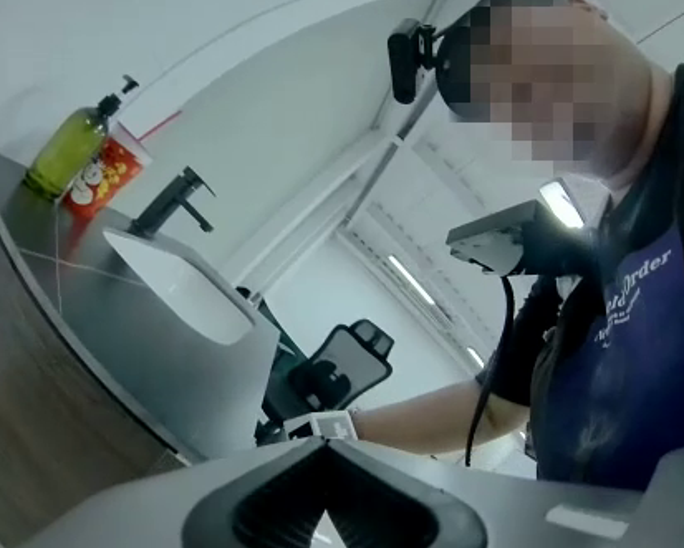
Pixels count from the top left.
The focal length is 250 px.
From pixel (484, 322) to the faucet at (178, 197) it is 4.66 m.
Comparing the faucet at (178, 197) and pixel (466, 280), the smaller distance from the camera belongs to the faucet at (178, 197).
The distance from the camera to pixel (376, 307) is 5.11 m.
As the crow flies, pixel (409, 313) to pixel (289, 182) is 4.13 m.
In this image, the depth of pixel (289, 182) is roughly 1.73 m.
